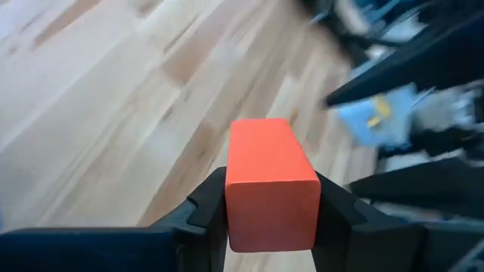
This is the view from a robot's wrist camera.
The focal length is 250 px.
A gripper closing on the red-orange block needs an opening of about 3.0 cm.
The photo places the red-orange block at a depth of 7.7 cm.
